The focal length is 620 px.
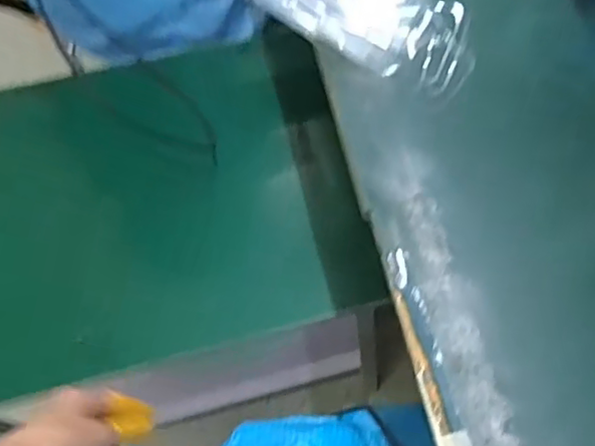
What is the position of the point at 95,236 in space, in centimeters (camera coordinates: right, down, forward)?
(-22.1, 2.2, 77.4)

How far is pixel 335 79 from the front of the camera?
1.622 ft

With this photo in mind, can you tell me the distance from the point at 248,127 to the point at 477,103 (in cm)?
35.2

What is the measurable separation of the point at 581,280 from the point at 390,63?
221 millimetres

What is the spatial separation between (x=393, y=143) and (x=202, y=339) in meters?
0.378

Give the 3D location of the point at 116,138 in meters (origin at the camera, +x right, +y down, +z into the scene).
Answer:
(-0.195, -0.088, 0.784)

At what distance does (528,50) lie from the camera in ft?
1.618

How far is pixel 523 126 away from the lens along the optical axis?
46.5 cm

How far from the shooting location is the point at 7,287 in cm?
73.0

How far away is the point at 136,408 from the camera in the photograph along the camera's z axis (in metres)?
0.556

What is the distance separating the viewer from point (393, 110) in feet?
1.579

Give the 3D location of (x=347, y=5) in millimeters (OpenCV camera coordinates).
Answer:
(45, -166, 516)

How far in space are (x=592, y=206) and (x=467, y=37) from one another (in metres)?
0.171

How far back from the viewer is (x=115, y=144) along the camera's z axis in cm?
78.3

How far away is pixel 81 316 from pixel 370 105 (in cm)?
43.6

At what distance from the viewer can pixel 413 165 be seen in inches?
18.34

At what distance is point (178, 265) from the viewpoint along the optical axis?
77.2 cm

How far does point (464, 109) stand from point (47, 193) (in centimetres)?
49.8
